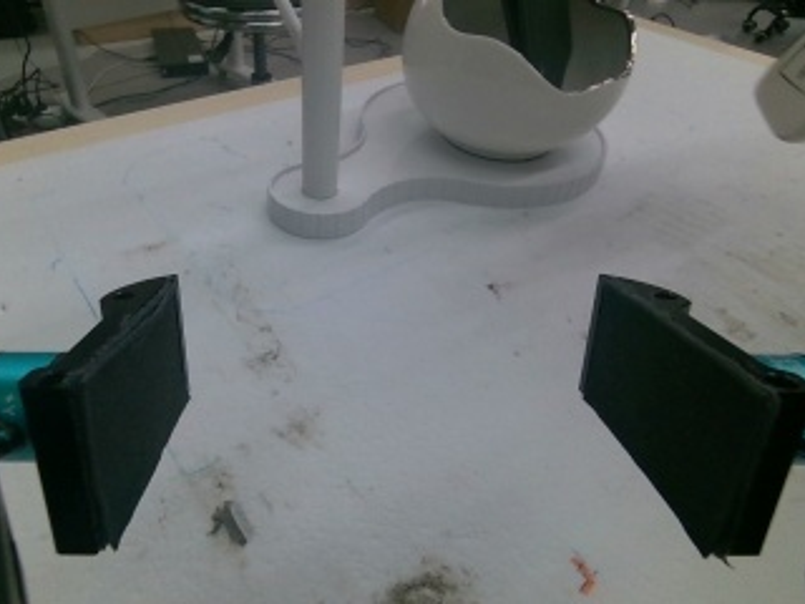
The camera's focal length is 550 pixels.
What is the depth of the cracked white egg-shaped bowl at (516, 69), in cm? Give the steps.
True size ≈ 12.1 cm
Edge pixels: (406, 79), (627, 79)
Apparent size = 627 - 406 = 221 px
Depth = focal length * true size / apparent size = 550 * 12.1 / 221 = 30.1 cm
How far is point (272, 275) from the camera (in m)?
0.27
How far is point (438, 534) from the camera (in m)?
0.18
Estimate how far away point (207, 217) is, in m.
0.30
